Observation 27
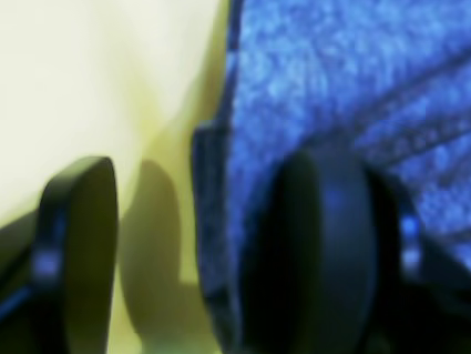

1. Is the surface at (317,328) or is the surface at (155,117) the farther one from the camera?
the surface at (155,117)
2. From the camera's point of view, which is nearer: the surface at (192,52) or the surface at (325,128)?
the surface at (325,128)
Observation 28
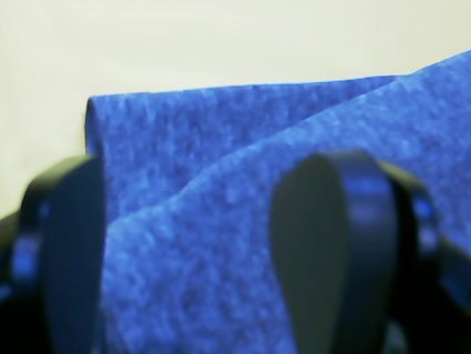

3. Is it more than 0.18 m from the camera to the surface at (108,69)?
yes
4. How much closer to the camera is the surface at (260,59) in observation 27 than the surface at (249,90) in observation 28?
0.116 m
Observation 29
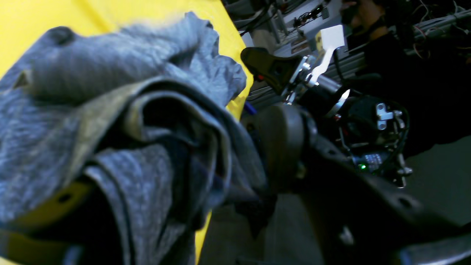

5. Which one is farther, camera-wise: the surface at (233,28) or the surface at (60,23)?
the surface at (233,28)
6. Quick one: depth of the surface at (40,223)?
0.047 m
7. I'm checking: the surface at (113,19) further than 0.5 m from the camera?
no
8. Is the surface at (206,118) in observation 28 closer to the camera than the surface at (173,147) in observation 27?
no
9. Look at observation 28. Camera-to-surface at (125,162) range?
0.224 m
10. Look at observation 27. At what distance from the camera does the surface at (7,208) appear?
0.145 m
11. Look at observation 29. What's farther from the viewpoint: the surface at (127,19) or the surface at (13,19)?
the surface at (127,19)
